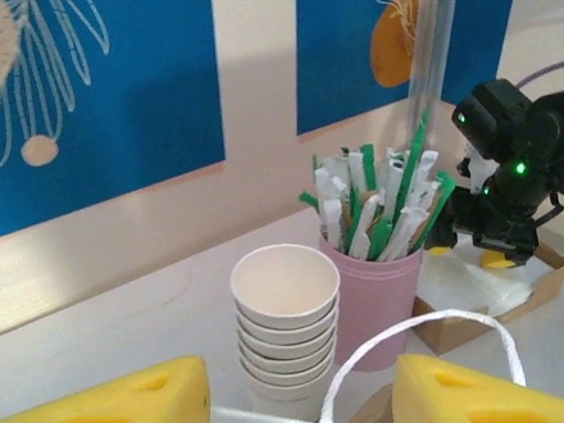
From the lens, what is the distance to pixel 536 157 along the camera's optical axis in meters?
0.44

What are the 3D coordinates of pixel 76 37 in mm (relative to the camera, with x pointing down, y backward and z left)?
(-181, -520, 214)

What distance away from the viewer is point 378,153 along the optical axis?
908mm

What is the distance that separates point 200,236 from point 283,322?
0.39 metres

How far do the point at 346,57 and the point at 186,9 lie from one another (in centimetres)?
27.6

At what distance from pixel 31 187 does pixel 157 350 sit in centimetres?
23.3

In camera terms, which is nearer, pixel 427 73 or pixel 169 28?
pixel 169 28

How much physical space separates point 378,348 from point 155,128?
14.47 inches

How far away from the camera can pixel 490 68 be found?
778 mm

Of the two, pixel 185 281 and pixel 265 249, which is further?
pixel 185 281

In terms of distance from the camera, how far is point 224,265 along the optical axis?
2.349 ft

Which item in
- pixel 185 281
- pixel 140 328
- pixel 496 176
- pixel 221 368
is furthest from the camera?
pixel 185 281

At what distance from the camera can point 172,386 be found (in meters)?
0.08

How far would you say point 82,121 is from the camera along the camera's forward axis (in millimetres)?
565

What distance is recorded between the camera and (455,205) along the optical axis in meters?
0.57

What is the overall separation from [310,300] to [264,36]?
1.307 ft

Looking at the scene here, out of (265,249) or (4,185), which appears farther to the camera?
(4,185)

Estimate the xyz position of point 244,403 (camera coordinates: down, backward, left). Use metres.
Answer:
(0.200, -0.534, 0.039)

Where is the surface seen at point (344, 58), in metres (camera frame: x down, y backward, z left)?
(-0.232, -0.753, -0.094)

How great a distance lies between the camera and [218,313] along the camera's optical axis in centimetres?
64.1

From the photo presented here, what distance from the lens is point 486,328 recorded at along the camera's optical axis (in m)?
0.60

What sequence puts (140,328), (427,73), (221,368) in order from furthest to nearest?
1. (427,73)
2. (140,328)
3. (221,368)

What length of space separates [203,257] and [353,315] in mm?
285
